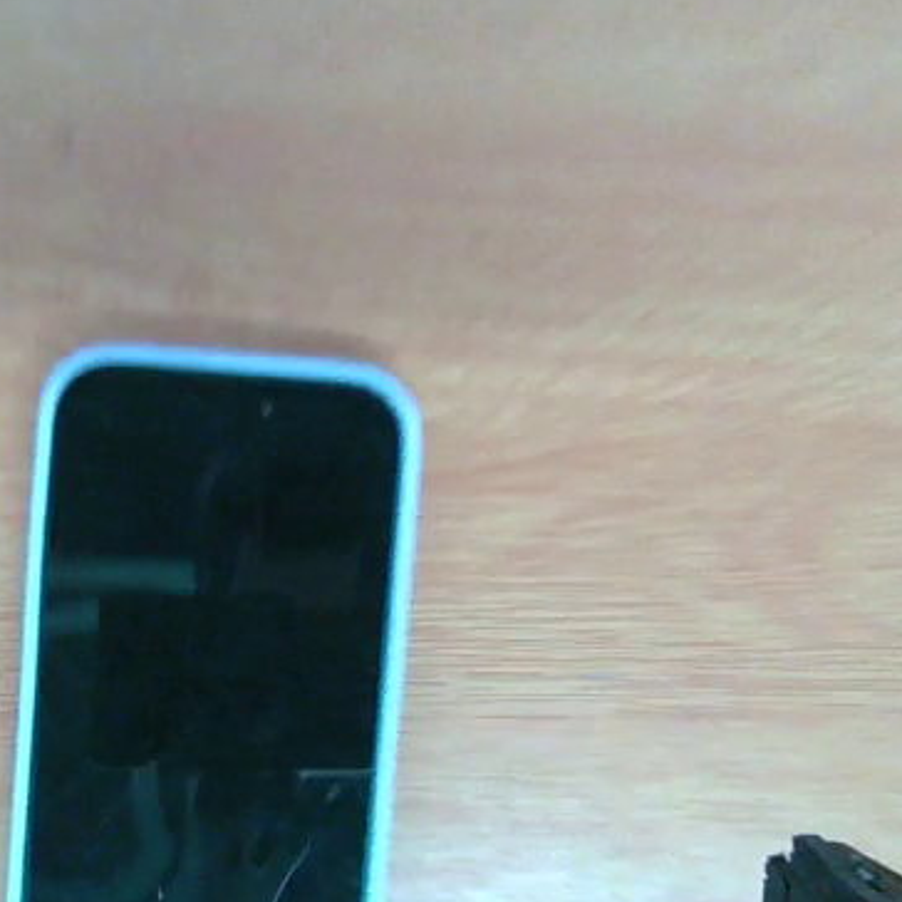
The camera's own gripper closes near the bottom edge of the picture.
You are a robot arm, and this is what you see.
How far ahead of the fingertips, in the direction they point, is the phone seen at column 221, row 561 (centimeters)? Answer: 10.2 centimeters
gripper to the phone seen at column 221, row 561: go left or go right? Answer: left
